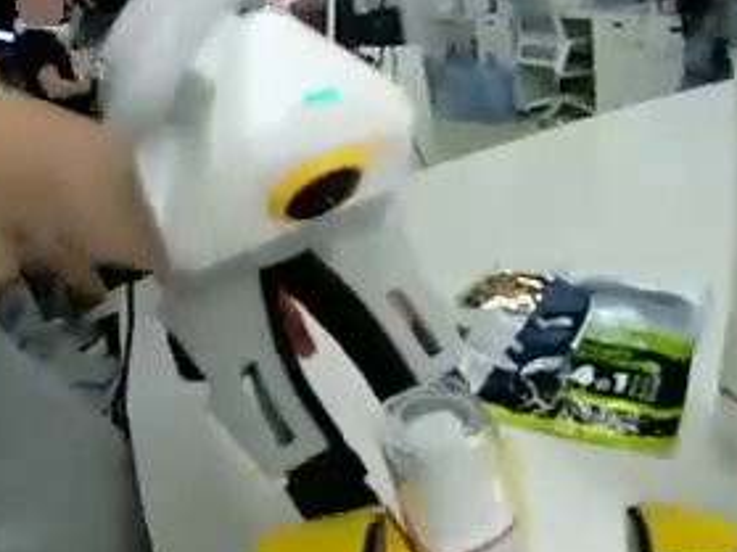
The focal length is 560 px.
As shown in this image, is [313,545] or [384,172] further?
[384,172]

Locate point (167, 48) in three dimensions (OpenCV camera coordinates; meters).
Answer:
(-0.050, -0.052, 0.118)

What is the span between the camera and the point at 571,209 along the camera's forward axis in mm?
503

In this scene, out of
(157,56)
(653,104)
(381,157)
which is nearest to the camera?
(157,56)

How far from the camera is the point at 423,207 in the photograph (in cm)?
58.6

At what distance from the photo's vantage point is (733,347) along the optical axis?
0.205 meters

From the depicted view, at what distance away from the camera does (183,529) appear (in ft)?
0.883

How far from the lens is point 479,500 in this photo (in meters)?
0.129

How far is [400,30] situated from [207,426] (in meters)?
4.609

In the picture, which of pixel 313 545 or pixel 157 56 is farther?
pixel 157 56

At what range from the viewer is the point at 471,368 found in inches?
13.09

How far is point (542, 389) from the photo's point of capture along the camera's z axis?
0.973ft

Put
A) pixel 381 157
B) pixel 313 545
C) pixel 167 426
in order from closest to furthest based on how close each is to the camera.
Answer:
1. pixel 313 545
2. pixel 381 157
3. pixel 167 426

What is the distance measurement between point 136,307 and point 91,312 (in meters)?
0.503

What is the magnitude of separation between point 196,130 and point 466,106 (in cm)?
370.6

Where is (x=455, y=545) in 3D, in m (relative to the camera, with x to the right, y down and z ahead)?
(0.020, 0.071, 0.133)

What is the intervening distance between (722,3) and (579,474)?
7.582 feet

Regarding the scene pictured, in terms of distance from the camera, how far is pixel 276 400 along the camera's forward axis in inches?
6.37

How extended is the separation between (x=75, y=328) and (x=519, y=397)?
0.853m

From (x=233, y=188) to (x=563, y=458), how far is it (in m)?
0.209

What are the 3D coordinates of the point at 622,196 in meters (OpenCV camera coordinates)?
(0.250, -0.080, 0.506)

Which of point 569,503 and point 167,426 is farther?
point 167,426

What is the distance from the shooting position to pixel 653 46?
238.4cm
